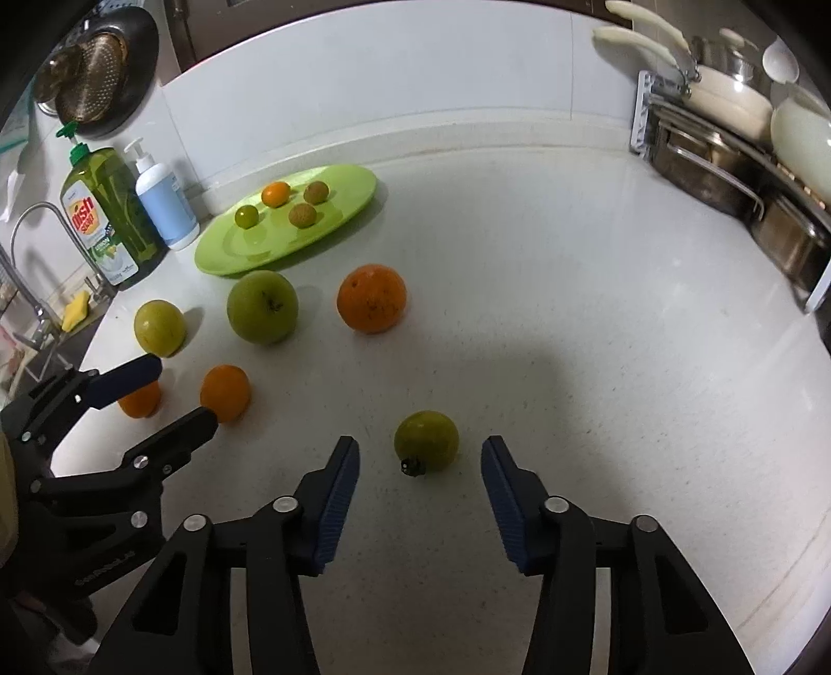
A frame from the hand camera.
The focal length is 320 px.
Could you check which is nearer to the camera, the orange fruit seen at [373, 291] or the green fruit seen at [425, 436]?
Answer:
green fruit
How wide does the orange fruit seen at [373, 291] measure? Give it in millimeters. Number only.
Answer:
40
Give me the width of the green fruit seen at [425, 436], please. Give it in millimeters. Number only.
Answer:
28
Give me the range from the camera to the lime-green plate. Give it in millimeters. Number only.
Answer:
290
